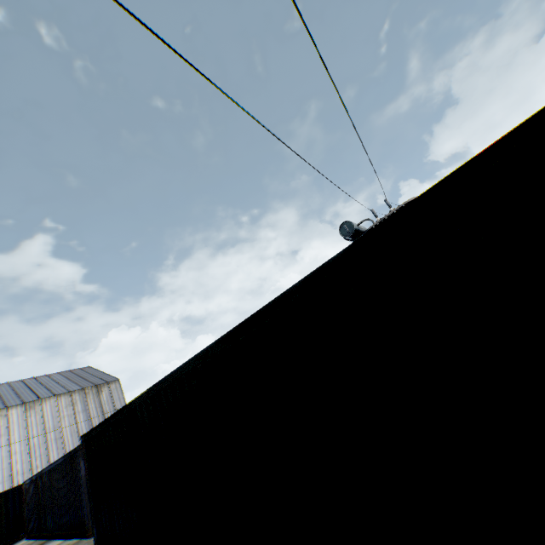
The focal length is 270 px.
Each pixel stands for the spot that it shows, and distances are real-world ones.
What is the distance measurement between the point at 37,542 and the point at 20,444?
71.9ft

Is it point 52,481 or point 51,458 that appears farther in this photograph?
point 51,458

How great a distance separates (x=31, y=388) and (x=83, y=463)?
36282 millimetres

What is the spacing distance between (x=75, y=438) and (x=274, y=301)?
40596 mm

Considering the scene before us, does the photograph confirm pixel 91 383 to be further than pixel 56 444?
Yes

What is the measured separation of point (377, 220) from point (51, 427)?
1594 inches

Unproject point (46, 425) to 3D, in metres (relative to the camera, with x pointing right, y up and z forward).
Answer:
(-25.60, -17.31, 30.86)

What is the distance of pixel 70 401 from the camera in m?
33.7

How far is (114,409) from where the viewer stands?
35.8 meters

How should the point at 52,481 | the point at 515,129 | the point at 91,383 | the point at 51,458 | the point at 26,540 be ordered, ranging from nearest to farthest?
the point at 515,129
the point at 52,481
the point at 26,540
the point at 51,458
the point at 91,383

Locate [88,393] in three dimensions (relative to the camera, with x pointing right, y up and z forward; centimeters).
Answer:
(-2395, -1577, 3541)

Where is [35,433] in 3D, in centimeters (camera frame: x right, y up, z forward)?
(-2601, -1761, 2989)

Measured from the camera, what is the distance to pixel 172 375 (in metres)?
5.18

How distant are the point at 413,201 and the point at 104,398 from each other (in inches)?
1752

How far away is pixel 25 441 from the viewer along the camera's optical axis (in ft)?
95.0

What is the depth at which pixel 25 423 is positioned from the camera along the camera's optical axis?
29969mm

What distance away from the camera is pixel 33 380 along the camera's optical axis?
40.0m

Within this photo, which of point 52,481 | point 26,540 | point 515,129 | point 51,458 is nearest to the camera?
point 515,129

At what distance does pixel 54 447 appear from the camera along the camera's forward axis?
29953mm

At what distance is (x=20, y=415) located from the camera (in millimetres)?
30266

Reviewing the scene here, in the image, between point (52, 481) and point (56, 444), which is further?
point (56, 444)

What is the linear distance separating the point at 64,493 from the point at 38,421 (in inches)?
1054

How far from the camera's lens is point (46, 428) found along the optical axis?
3066 cm
